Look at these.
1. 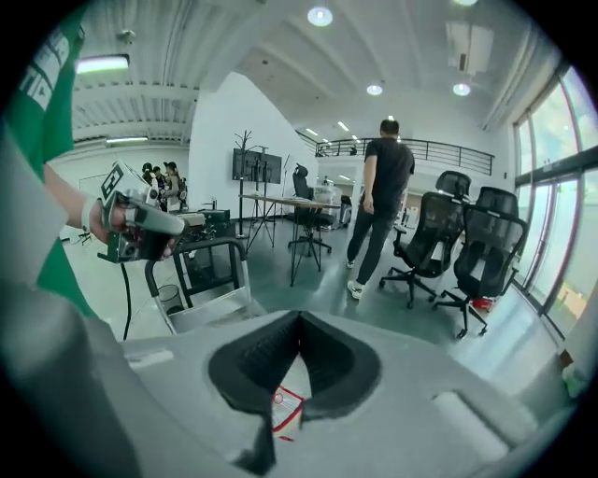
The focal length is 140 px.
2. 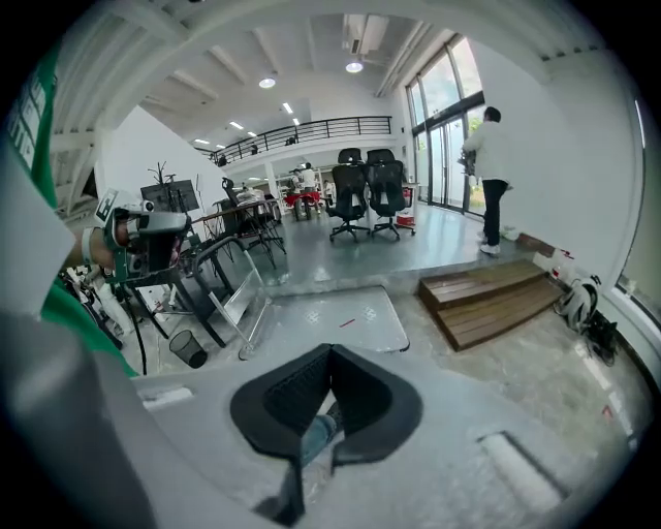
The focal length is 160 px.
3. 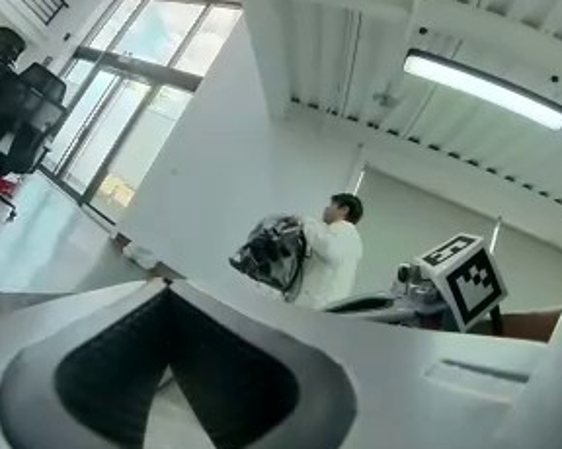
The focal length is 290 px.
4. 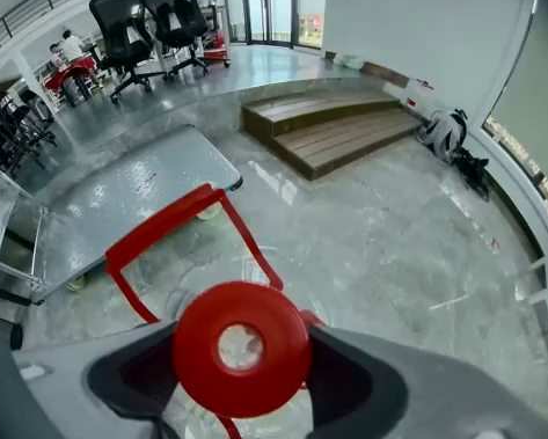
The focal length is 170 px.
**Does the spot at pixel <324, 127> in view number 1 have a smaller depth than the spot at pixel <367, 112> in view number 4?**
no

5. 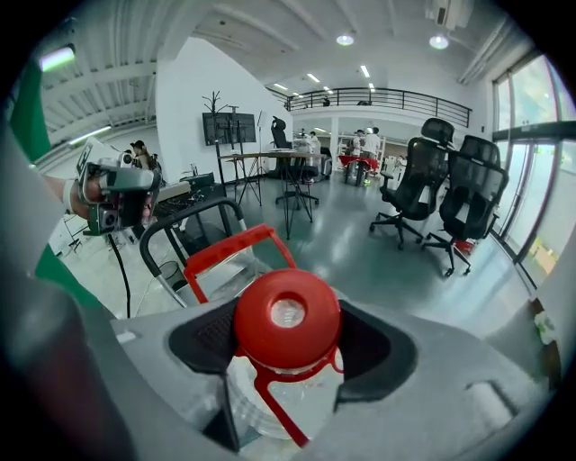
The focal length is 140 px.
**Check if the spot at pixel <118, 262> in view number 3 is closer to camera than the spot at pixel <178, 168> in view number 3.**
yes

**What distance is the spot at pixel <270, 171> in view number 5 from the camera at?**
12.0 ft

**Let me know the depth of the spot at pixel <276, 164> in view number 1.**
10.6 ft

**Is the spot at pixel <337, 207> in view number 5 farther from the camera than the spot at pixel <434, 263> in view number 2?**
yes

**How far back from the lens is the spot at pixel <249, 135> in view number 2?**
16.2 ft

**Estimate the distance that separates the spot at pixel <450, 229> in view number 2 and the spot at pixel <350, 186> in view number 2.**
5.9 ft

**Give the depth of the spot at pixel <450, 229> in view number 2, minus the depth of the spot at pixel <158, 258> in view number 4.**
5.1 ft

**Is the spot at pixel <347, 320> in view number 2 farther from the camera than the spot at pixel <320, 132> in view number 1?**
no

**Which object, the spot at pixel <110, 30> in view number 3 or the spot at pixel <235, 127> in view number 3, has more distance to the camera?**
the spot at pixel <110, 30> in view number 3

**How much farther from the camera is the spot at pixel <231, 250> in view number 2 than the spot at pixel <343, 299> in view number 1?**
5.1 ft

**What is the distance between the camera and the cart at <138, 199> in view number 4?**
1.9 ft

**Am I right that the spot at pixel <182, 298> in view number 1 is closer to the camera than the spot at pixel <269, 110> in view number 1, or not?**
yes

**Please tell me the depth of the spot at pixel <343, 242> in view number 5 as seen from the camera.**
4.1 ft

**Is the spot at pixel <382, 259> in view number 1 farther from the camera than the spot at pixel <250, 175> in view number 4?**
yes

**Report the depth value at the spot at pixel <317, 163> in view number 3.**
11.5 ft

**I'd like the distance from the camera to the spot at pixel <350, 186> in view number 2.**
6.1 ft

